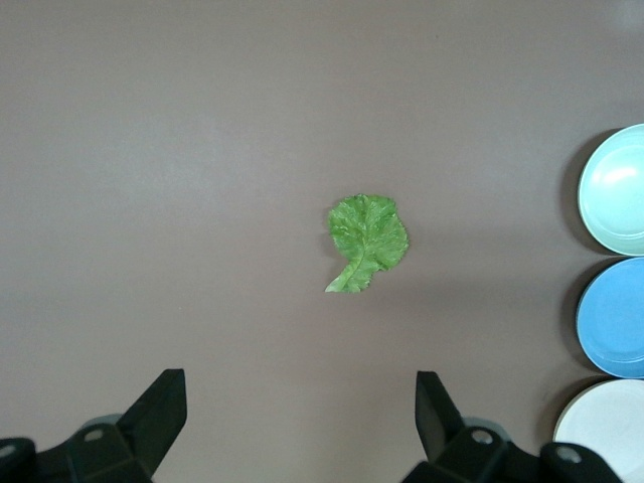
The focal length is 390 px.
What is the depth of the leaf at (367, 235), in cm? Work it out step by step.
Real span ≈ 14.2 cm
Endpoints: (366, 286), (369, 195)
Span in the image = √((369 − 366)² + (286 − 195)²) = 91 px
Depth = focal length × real span / span in the image = 390 × 14.2 / 91 = 60.9 cm
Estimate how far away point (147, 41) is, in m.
0.568
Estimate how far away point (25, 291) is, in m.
0.608
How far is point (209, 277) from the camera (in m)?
0.610
